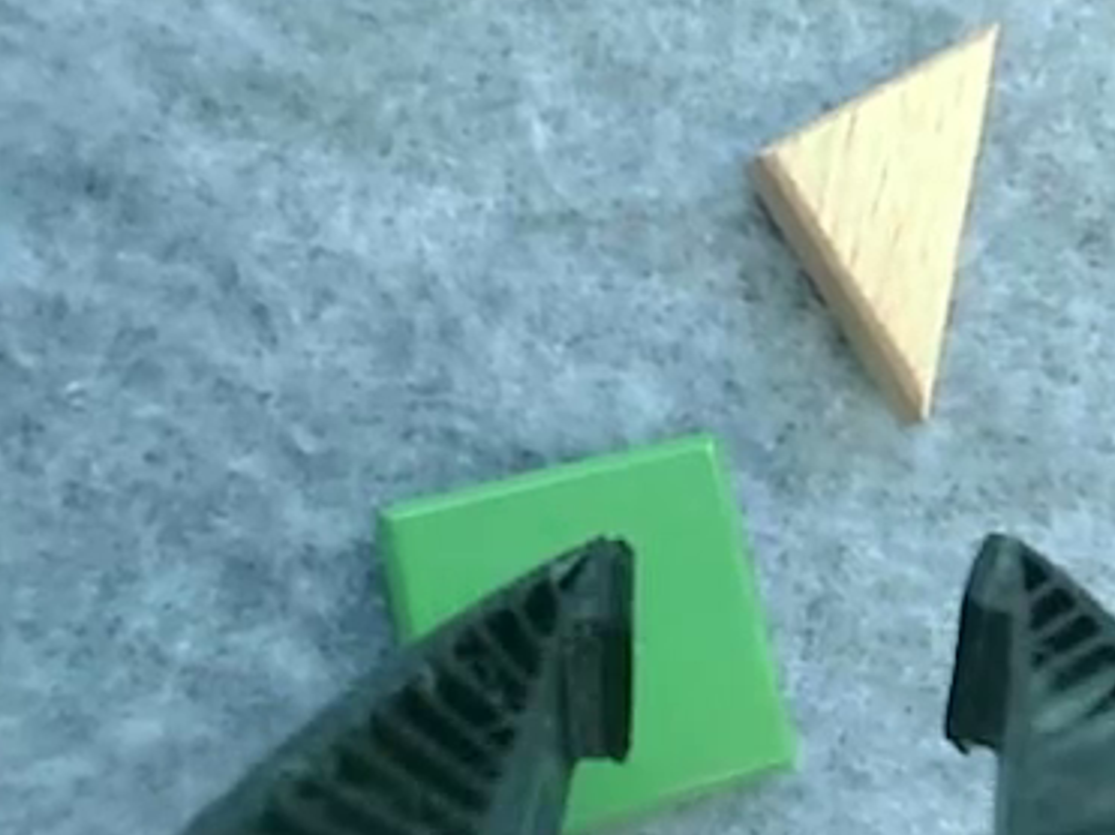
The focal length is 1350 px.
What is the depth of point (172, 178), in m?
0.143
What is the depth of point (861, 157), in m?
0.150
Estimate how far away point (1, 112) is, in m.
0.141
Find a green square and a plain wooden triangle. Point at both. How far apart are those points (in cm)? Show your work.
Green square: pixel (695, 641), depth: about 13.7 cm
Plain wooden triangle: pixel (888, 202), depth: about 15.0 cm
Offset across the image: about 5.0 cm
Depth offset = 15.0 - 13.7 = 1.3 cm
Total distance = sqrt(offset across the image^2 + depth offset^2) = sqrt(5.0^2 + 1.3^2) = 5.2 cm
